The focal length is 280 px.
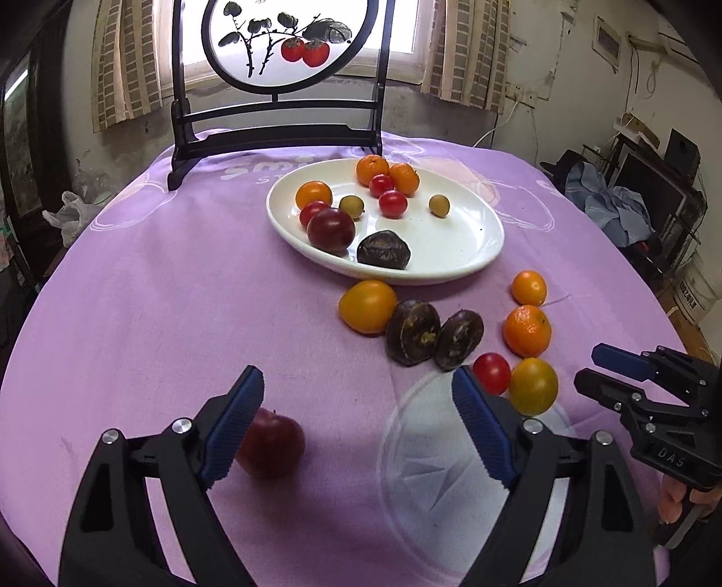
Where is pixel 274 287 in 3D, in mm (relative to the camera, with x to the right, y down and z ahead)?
(-68, -8, 222)

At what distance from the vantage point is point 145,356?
0.528ft

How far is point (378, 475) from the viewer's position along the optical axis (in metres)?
0.13

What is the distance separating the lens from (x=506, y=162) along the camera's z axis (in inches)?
20.10

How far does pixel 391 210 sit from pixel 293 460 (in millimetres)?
255

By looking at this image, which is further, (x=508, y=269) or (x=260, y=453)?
(x=508, y=269)

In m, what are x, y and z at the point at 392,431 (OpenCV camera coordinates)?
(0.021, 0.081, 0.152)

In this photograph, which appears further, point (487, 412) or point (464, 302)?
point (464, 302)

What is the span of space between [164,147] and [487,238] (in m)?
1.22

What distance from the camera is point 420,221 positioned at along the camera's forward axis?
0.996 ft

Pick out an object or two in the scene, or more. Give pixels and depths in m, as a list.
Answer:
- white oval plate (469, 244): 0.279 m
- yellow-green tomato (533, 385): 0.146 m
- mandarin (527, 330): 0.182 m
- yellow tomato (368, 306): 0.182 m
- dark red plum (270, 444): 0.117 m
- red cherry tomato (491, 373): 0.159 m

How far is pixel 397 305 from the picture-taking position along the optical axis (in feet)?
0.59

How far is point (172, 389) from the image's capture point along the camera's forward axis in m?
0.15

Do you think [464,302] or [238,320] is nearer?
[238,320]

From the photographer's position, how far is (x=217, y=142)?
0.38m

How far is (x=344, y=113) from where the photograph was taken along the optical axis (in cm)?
89.7

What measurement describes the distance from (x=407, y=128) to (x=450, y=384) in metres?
1.09

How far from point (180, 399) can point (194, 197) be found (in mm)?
281
